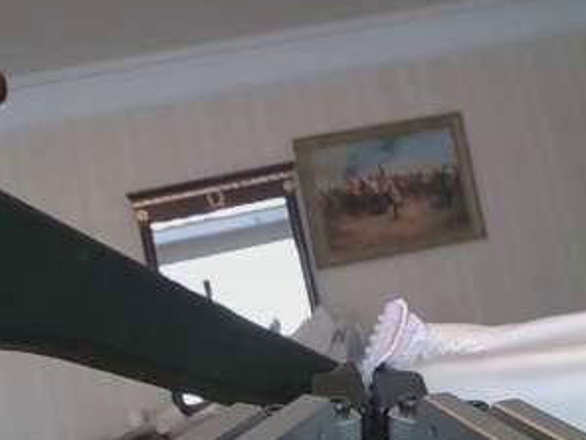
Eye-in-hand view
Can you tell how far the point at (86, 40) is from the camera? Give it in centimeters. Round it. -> It's roughly 315 centimeters from the lens.
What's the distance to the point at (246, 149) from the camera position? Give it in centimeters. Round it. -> Looks like 352 centimeters.
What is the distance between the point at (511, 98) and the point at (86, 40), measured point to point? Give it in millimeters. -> It's about 1949 millimeters.
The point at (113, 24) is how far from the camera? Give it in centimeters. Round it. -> 306 centimeters from the camera.
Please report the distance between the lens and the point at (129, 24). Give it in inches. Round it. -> Depth: 122 inches.
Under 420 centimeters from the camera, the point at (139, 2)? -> yep
